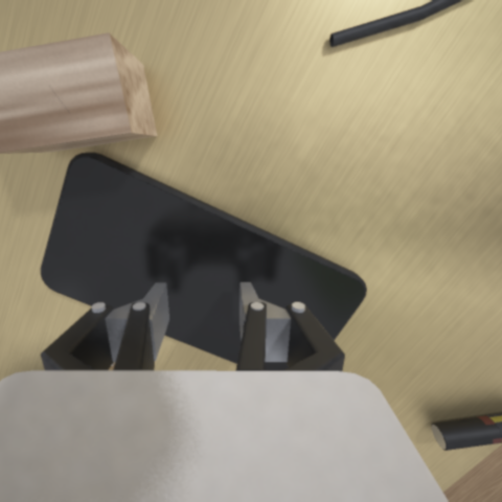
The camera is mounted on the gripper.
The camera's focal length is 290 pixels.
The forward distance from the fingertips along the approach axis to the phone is 0.6 in.
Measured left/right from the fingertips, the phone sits 0.4 in to the left.
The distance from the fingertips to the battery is 7.3 in.
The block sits 3.7 in from the camera.
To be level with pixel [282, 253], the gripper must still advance 0.5 in.
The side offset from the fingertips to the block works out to 1.7 in to the left.
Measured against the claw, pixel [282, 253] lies right.
